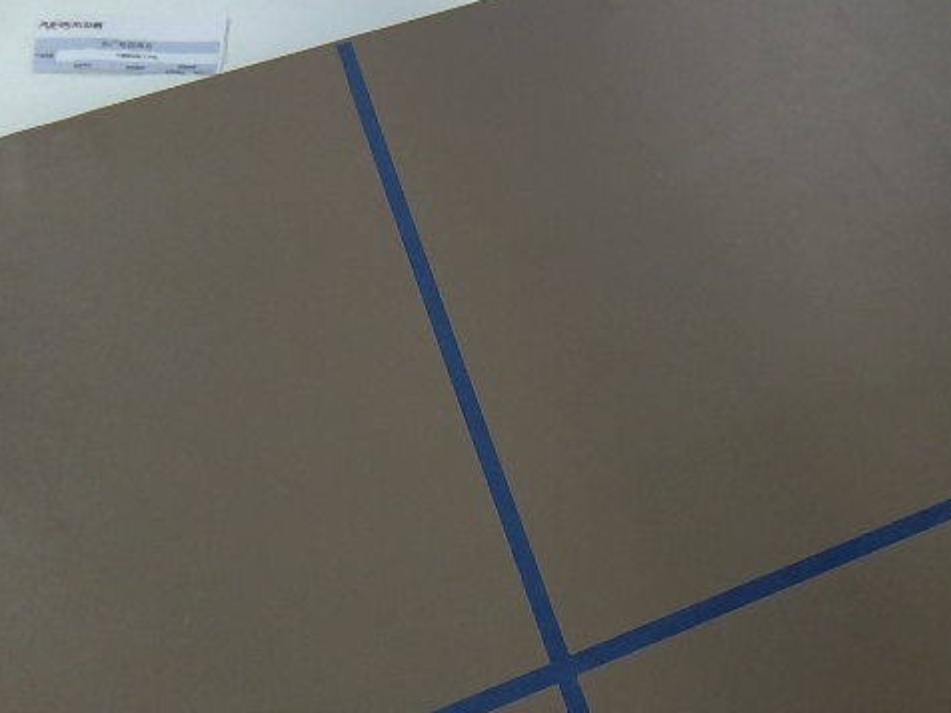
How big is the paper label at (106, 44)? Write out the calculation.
Physical size ~ 14.0 cm
Endpoints: (34, 44), (224, 44)
Apparent size = 224 - 34 = 190 px
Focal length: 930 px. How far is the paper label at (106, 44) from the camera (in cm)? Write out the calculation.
Depth = focal length * physical size / apparent size = 930 * 14.0 / 190 = 68.5 cm
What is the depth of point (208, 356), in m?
0.515
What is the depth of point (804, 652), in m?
0.475
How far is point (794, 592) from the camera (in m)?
0.485
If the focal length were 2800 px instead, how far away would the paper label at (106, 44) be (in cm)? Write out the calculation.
Depth = focal length * physical size / apparent size = 2800 * 14.0 / 190 = 206.3 cm
